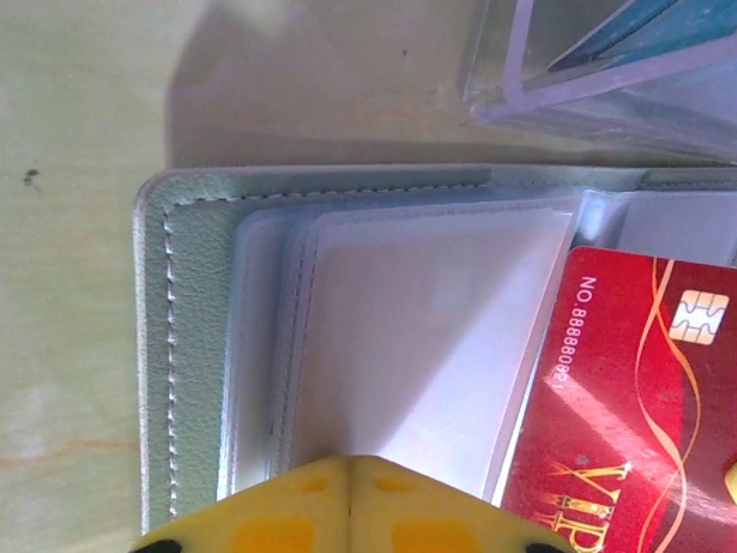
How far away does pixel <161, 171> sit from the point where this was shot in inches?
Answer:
2.6
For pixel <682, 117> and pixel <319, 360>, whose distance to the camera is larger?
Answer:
pixel <682, 117>
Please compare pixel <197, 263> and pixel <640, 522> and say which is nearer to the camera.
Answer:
pixel <197, 263>
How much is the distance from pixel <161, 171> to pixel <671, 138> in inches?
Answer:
4.3
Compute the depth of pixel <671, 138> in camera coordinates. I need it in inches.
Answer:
4.9
